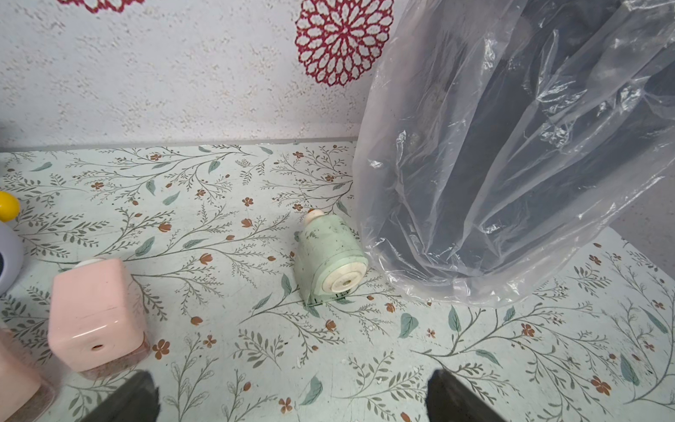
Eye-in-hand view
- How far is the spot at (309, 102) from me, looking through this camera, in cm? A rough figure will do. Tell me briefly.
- Somewhere near 54 centimetres.
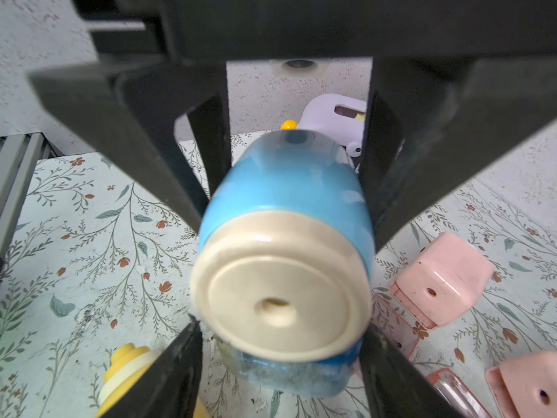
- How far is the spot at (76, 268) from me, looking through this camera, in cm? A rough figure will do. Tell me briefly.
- Somewhere near 25 centimetres.
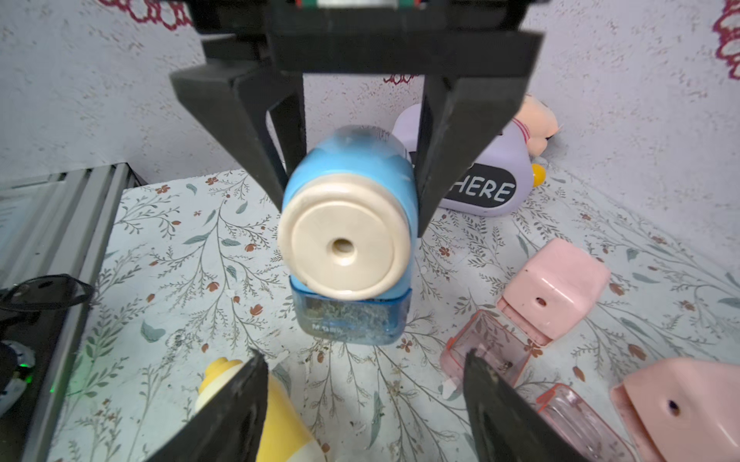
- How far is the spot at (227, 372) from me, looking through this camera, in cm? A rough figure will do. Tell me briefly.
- Somewhere near 15 centimetres.
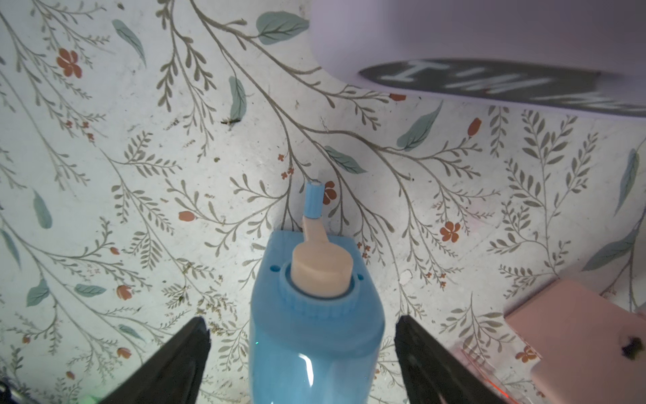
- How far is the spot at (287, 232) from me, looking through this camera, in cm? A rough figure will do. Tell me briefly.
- Somewhere near 14 centimetres.
